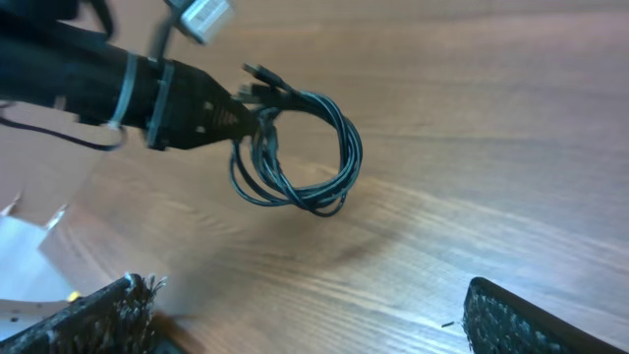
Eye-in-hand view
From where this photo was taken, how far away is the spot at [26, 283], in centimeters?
~80.0 centimeters

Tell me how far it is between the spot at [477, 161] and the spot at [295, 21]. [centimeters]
~61.1 centimeters

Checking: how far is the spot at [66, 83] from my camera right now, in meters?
~0.208 meters

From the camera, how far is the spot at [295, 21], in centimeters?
~83.9 centimeters

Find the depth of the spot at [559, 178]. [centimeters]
~40.7 centimeters

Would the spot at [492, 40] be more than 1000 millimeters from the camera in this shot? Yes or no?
No

